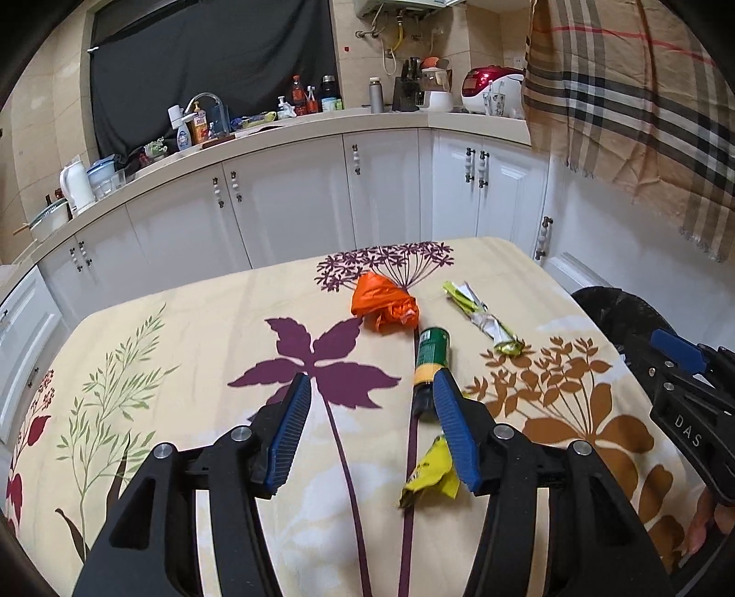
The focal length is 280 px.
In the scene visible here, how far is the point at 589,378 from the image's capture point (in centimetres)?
17.2

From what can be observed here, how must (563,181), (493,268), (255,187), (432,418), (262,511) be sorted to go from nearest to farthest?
1. (262,511)
2. (432,418)
3. (493,268)
4. (563,181)
5. (255,187)

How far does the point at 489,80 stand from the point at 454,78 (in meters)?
0.414

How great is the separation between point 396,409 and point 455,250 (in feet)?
0.749

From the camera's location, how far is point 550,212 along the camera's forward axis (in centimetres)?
54.8

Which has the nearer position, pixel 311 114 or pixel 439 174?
pixel 439 174

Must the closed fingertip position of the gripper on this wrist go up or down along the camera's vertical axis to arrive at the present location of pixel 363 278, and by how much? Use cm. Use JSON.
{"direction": "up", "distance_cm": 6.0}

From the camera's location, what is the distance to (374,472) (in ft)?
0.487

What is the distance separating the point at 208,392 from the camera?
0.199 m

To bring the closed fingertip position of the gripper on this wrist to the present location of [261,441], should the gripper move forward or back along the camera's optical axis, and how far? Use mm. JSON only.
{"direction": "back", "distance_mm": 55}

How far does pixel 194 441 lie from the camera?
0.536ft

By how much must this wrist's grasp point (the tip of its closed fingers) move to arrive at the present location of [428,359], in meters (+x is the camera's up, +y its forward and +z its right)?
(0.000, 0.057, 0.039)

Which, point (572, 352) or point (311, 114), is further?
point (311, 114)

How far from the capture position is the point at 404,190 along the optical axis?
3.457 ft

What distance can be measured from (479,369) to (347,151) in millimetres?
938

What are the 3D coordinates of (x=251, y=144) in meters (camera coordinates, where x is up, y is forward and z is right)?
(0.542, 0.759, -0.398)

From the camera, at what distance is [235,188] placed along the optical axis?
33.02 inches

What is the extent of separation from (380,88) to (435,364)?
1.483m

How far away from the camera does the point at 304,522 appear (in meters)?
0.124

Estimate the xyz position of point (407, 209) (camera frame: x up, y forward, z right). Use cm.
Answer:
(41.0, 111.0, 15.0)

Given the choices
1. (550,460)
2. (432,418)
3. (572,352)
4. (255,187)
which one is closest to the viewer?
(550,460)

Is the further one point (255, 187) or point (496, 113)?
point (255, 187)

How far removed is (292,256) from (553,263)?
0.915 metres

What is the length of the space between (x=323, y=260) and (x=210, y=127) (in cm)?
136.9

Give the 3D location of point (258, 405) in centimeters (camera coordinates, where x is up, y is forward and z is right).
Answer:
(-7.3, 18.9, -8.4)

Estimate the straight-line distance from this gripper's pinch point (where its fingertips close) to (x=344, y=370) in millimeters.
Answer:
86

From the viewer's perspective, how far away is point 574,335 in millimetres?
208
